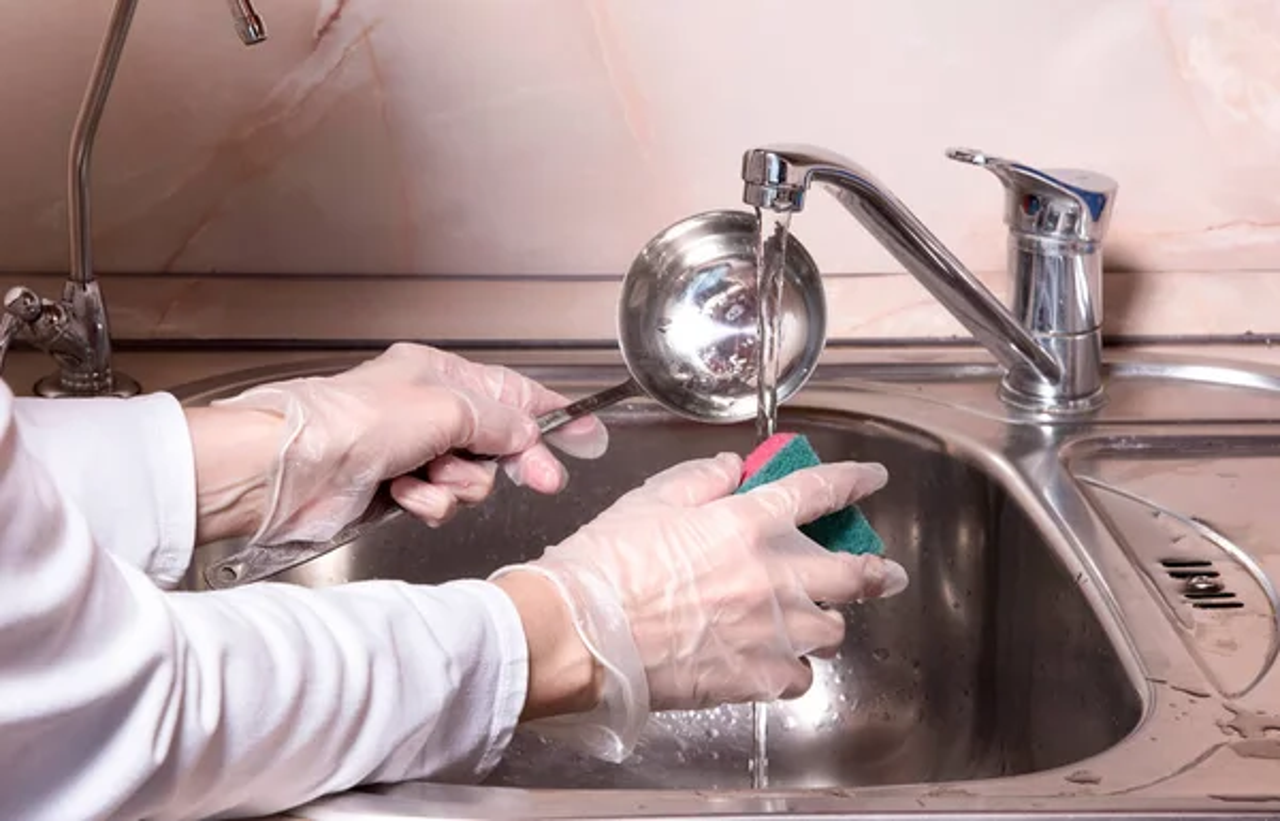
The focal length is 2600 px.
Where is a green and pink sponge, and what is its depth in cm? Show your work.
Location: (826, 527)
Opposite edges: (760, 446), (877, 555)
Span in pixels = sqrt((877 - 760)^2 + (555 - 446)^2) = 160 px
True span: about 7.0 cm
Distance from the camera = focal length * true span / span in pixels = 2600 * 7.0 / 160 = 113.8 cm
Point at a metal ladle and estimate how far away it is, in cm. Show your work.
Location: (658, 352)
Opposite edges: (214, 587), (811, 263)
Span in pixels = sqrt((811 - 214)^2 + (587 - 263)^2) = 679 px
True span: about 33.3 cm
Distance from the camera = focal length * true span / span in pixels = 2600 * 33.3 / 679 = 127.5 cm
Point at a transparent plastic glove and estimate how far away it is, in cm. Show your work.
Location: (709, 591)
Opposite edges: (542, 723), (884, 480)
Span in pixels = sqrt((884 - 542)^2 + (723 - 480)^2) = 420 px
True span: about 17.4 cm
Distance from the camera = focal length * true span / span in pixels = 2600 * 17.4 / 420 = 107.7 cm
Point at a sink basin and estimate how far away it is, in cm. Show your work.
Location: (888, 659)
Opposite edges: (203, 551), (1131, 685)
Span in pixels = sqrt((1131 - 203)^2 + (685 - 551)^2) = 938 px
True span: about 47.5 cm
Distance from the camera = focal length * true span / span in pixels = 2600 * 47.5 / 938 = 131.7 cm
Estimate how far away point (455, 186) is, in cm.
142.4
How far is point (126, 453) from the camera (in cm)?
113.7
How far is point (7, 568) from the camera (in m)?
0.884
